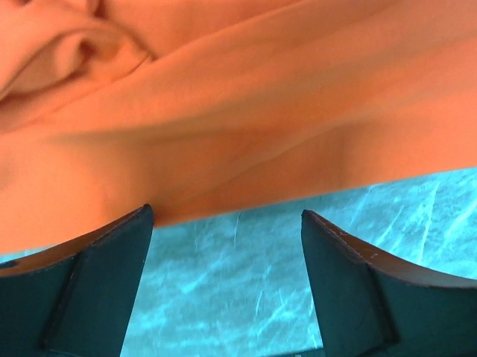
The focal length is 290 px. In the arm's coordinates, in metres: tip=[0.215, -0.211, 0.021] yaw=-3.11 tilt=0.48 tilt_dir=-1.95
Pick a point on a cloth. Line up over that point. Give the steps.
Cloth: pixel (196, 109)
Spot straight below the gripper: (222, 203)
Gap right in the image ≈ -0.012 m
Gap up in the image ≈ 0.054 m
Image right, in the arm's axes = (cos(yaw), sin(yaw)) = (cos(-3.11), sin(-3.11)) = (-1.000, -0.032)
Image up, in the arm's axes = (-sin(yaw), cos(yaw)) = (0.032, -1.000)
Move = gap right · image right + gap up · image up = -0.012 · (-1.000, -0.032) + 0.054 · (0.032, -1.000) = (0.014, -0.054) m
Target = tip + move = (0.215, -0.211) + (0.014, -0.054) = (0.229, -0.265) m
Distance to move = √(0.014² + (-0.054)²) = 0.056 m
Lined up already (within 0.02 m)? 0.056 ≥ 0.02, so no
